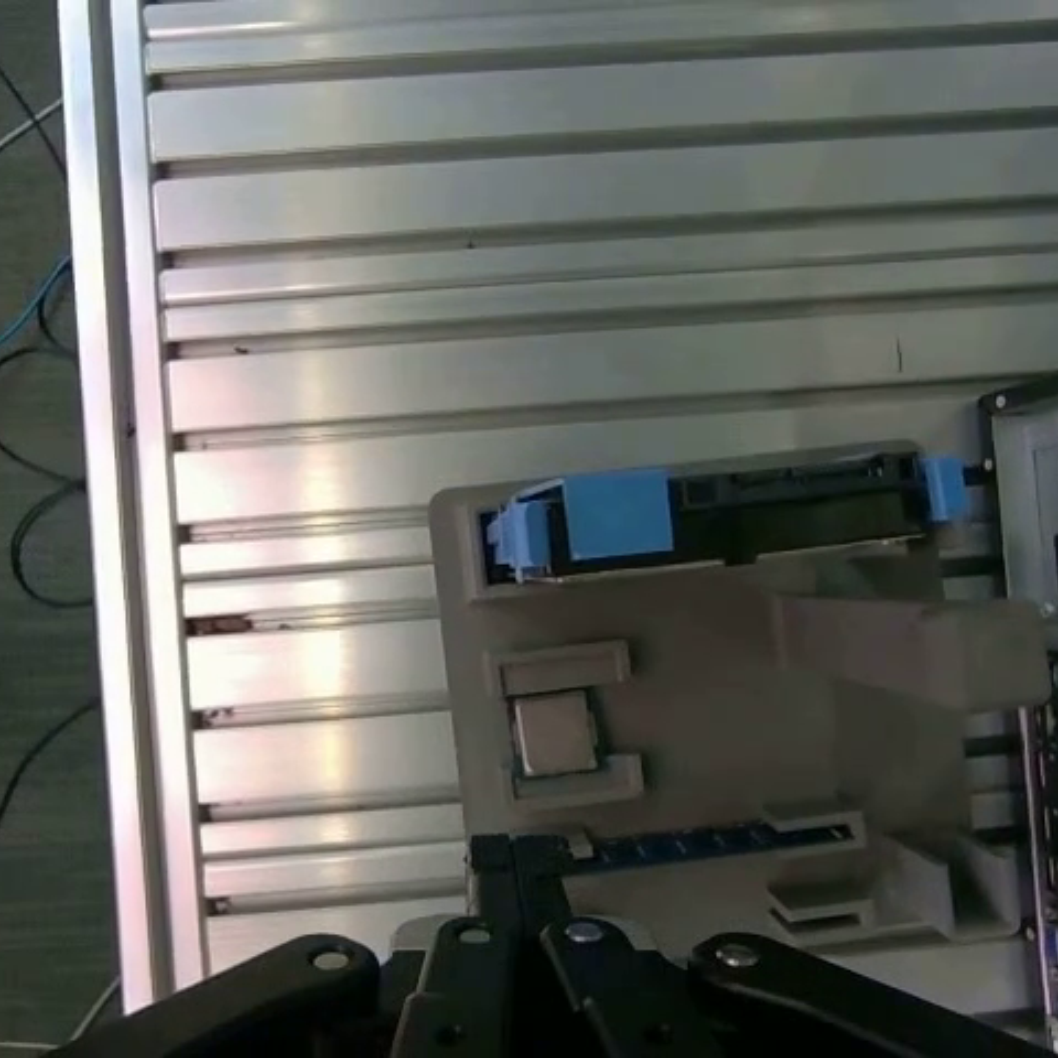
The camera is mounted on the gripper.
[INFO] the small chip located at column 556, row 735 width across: 3.4cm
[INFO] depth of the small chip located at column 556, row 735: 35.9cm
